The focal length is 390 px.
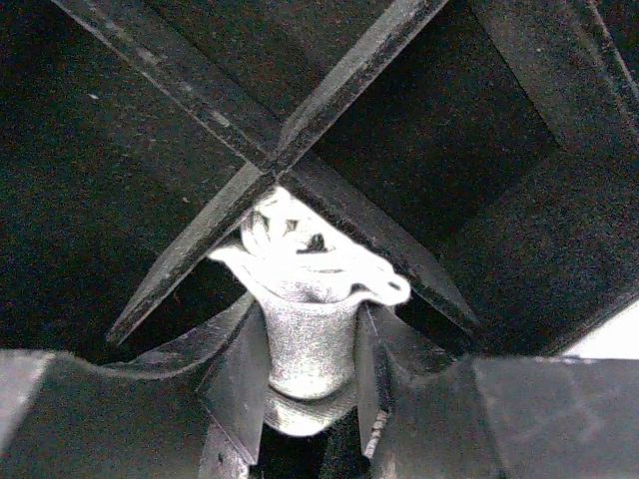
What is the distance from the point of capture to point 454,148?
6.07 inches

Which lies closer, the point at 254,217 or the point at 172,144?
the point at 254,217

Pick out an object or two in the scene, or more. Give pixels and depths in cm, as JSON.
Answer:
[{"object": "rolled sock", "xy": [304, 299], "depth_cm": 11.4}]

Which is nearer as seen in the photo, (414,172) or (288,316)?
(288,316)

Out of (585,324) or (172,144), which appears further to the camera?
(172,144)

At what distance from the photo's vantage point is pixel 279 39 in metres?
0.13

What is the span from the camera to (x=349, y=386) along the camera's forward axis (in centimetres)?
13.6

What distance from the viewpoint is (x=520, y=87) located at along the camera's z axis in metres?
0.14

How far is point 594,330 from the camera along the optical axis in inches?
4.07

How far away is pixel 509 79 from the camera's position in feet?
0.47

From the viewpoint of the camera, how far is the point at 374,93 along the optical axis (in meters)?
0.14

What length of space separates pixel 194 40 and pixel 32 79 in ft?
0.19

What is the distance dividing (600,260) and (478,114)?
0.07 meters

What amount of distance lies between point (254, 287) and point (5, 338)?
0.07m

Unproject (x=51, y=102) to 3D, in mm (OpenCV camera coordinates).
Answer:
(-100, -49, 140)

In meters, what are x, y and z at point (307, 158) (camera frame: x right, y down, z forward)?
(-0.007, -0.027, 0.133)

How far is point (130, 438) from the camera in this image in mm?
48

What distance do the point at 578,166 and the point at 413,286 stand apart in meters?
0.08
